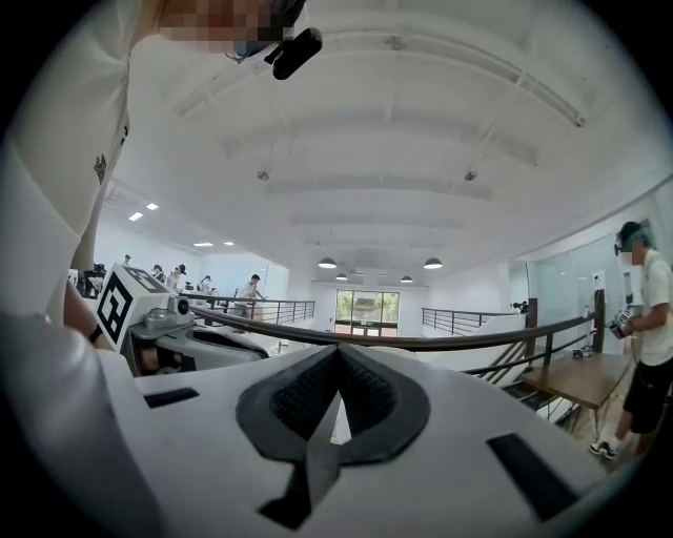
Looking at pixel (263, 223) and pixel (339, 159), what sits nearer the lens is pixel (339, 159).
The depth of pixel (302, 136) is 2.18 m.
Between pixel (388, 203) and pixel (278, 153), the distance is 2.85 m.
Out of pixel (388, 203) and pixel (278, 153), the one further from the camera is pixel (388, 203).
